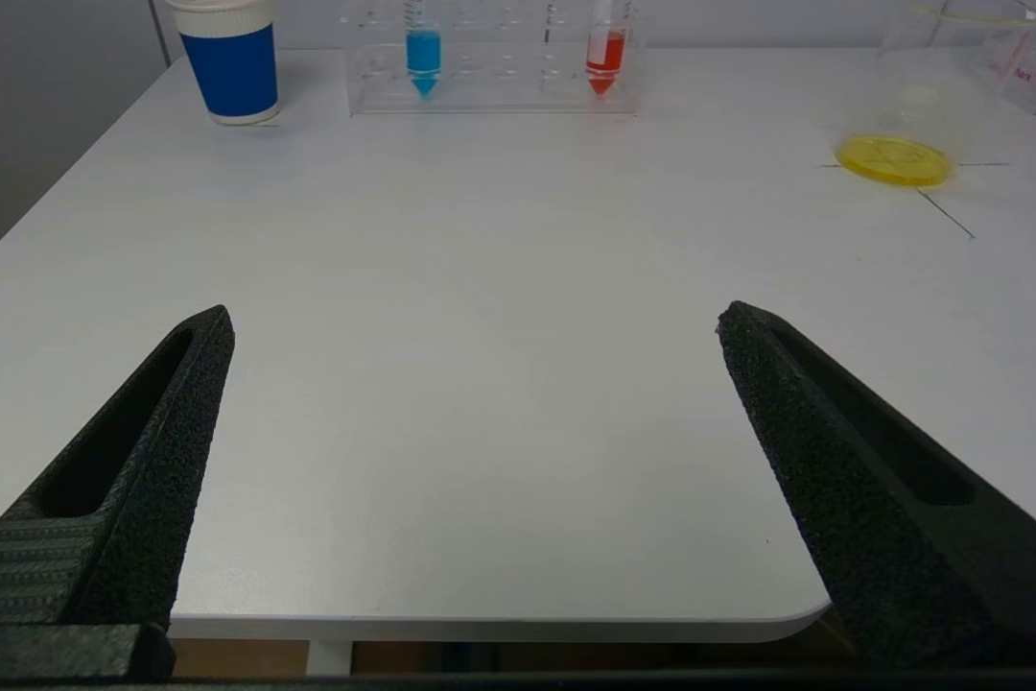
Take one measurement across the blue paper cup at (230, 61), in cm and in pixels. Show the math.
Real span ~ 6.4 cm
Opposite edges: (190, 63), (273, 59)
Span in the image = sqrt((273 - 190)**2 + (63 - 59)**2) = 83 px
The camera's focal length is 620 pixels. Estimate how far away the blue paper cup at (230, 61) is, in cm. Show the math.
Distance from the camera = focal length * real span / span in the image = 620 * 6.4 / 83 = 47.8 cm
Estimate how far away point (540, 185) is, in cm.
43.2
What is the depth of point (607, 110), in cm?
52.7
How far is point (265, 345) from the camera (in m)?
0.314
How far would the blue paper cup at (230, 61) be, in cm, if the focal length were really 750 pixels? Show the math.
Distance from the camera = focal length * real span / span in the image = 750 * 6.4 / 83 = 57.8 cm
